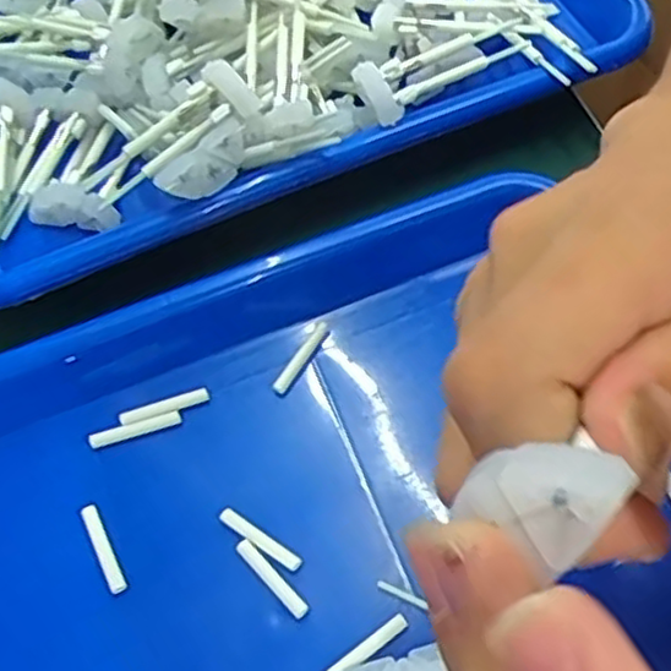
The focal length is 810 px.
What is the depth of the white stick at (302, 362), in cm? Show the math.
Endpoints: (326, 323), (276, 394)
Actual size ≈ 3.5 cm
Size in pixels = sqrt((326 - 276)^2 + (394 - 323)^2) = 87 px
Distance = focal length * actual size / size in pixels = 810 * 3.5 / 87 = 32.6 cm
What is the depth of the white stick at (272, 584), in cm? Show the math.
Endpoints: (239, 541), (305, 616)
Actual size ≈ 3.4 cm
Size in pixels = sqrt((305 - 239)^2 + (616 - 541)^2) = 100 px
Distance = focal length * actual size / size in pixels = 810 * 3.4 / 100 = 27.5 cm
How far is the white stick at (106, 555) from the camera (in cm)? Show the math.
Endpoints: (85, 506), (120, 593)
Actual size ≈ 3.3 cm
Size in pixels = sqrt((120 - 85)^2 + (593 - 506)^2) = 94 px
Distance = focal length * actual size / size in pixels = 810 * 3.3 / 94 = 28.4 cm
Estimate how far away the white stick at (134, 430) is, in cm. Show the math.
Endpoints: (88, 443), (181, 416)
Actual size ≈ 3.7 cm
Size in pixels = sqrt((181 - 88)^2 + (443 - 416)^2) = 97 px
Distance = focal length * actual size / size in pixels = 810 * 3.7 / 97 = 30.9 cm
